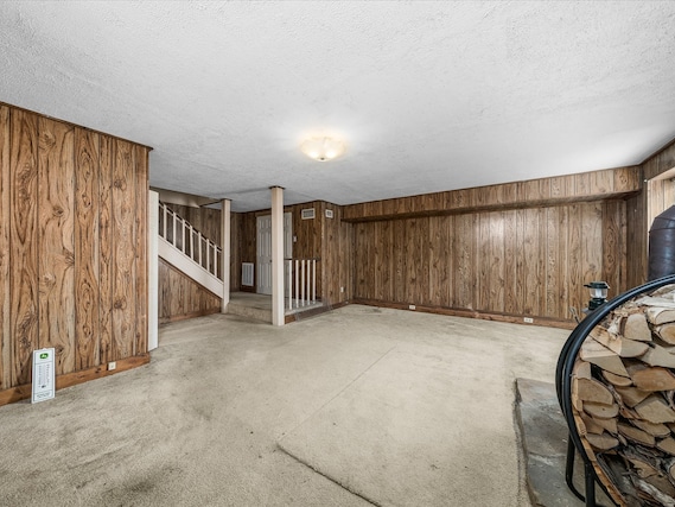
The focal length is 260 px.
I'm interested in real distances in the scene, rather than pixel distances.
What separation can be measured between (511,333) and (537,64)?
371cm

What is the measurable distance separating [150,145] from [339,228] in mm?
4038

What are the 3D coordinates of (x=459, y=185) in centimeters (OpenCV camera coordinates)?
(193, -109, 441)

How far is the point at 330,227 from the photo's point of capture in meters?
5.79

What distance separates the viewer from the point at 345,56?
4.84ft

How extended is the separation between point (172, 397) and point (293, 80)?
8.28 ft

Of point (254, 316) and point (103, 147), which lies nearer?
point (103, 147)

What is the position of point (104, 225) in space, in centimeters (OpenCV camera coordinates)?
(-218, -27, 233)

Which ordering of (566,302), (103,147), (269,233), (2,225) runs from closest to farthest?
1. (2,225)
2. (103,147)
3. (566,302)
4. (269,233)

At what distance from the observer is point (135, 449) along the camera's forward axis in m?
1.49

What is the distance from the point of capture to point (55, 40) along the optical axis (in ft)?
4.14

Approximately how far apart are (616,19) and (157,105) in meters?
2.71

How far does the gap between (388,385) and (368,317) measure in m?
2.59

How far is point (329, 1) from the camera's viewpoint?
1.15 m

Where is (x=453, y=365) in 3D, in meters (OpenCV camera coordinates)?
(1.22, 1.19, 2.91)

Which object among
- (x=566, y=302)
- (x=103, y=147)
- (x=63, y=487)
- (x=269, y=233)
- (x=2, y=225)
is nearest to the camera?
(x=63, y=487)

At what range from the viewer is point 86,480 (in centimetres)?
126

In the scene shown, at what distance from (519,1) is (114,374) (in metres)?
3.84

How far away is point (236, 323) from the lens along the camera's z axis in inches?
173

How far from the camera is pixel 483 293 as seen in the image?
5.04 metres

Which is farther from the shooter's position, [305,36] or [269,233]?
[269,233]

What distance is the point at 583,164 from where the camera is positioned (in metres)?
3.47

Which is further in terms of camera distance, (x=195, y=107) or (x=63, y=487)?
(x=195, y=107)
